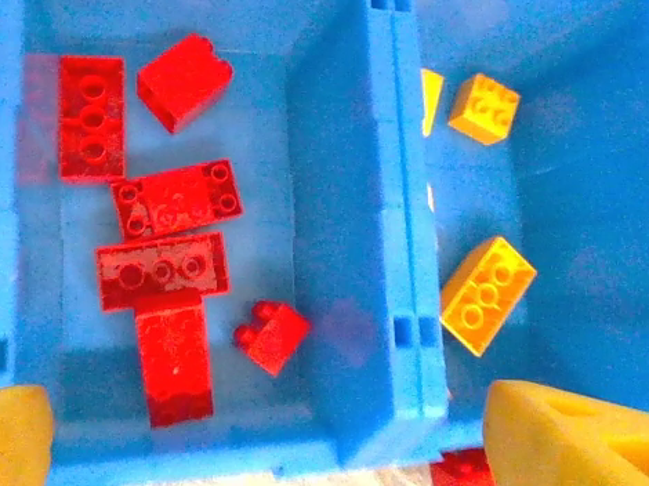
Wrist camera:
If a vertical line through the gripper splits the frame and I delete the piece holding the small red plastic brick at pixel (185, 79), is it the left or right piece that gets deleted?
Left
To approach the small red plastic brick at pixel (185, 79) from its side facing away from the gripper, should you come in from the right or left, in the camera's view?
Left
